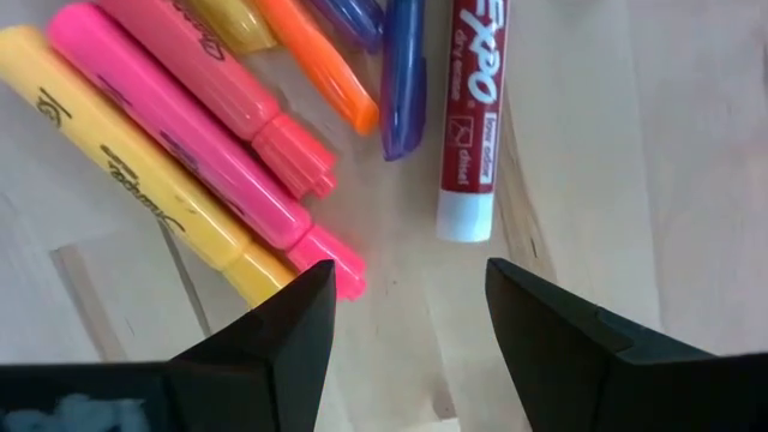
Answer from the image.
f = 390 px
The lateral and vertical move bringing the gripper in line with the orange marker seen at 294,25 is 1 inch left and 3 inches up.
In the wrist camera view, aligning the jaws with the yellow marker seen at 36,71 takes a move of 4 inches left and 2 inches up.
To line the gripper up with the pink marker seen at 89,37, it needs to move 4 inches left.
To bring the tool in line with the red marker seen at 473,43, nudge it right.
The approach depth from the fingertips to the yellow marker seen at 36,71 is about 1 inch.
